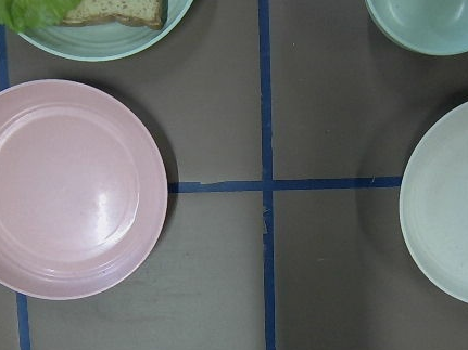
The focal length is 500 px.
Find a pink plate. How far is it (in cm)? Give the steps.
Position in the image: (57, 183)
Opposite edges: (55, 80), (55, 298)
Span in the image = 298 − 80 = 218 px
Physical span ≈ 20.0 cm
Distance from the camera = focal length × physical span / span in the image = 500 × 20.0 / 218 = 45.9 cm
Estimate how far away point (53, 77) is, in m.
0.469
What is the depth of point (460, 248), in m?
0.489
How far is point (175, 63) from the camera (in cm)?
47.0
